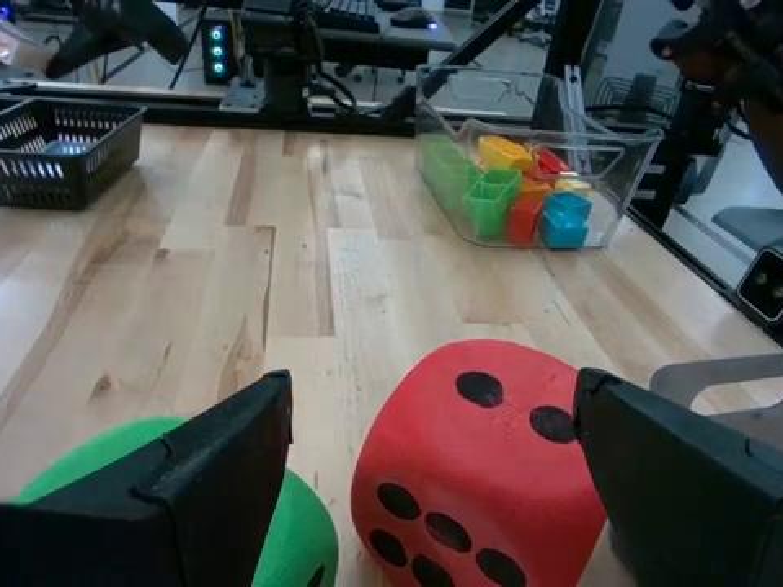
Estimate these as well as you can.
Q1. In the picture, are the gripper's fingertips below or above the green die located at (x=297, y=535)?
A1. above

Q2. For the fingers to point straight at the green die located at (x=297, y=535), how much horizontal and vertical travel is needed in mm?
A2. 36 millimeters to the left, then 58 millimeters down

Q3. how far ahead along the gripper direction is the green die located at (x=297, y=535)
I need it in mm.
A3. 20 millimeters

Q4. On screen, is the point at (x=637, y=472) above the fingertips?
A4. no

